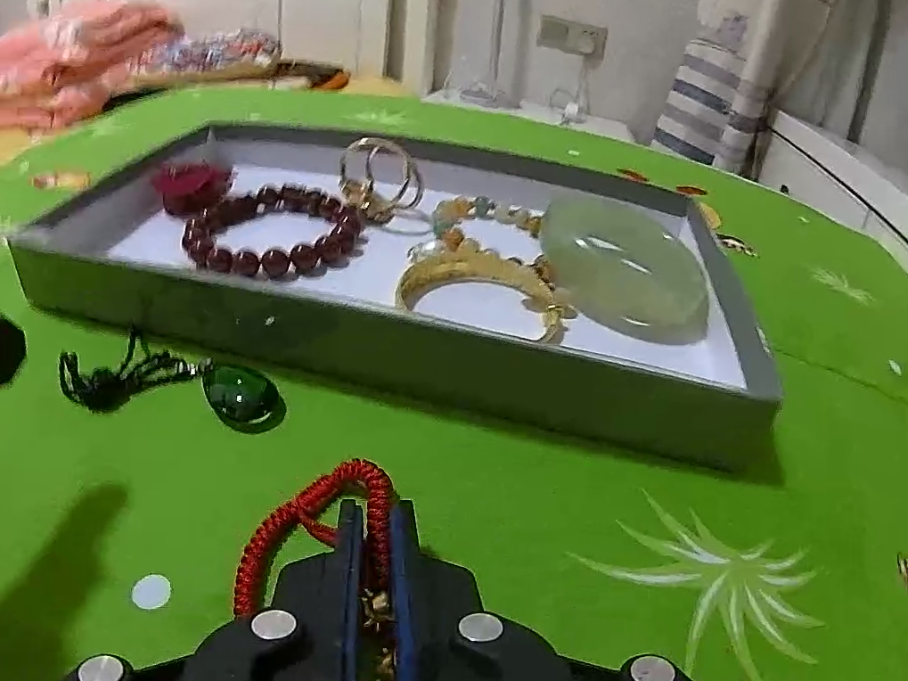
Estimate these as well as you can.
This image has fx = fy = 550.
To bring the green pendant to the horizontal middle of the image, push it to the right.
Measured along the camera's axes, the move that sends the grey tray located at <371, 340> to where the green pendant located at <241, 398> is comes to 39 millimeters left, 17 millimeters down and 1 millimeter forward.
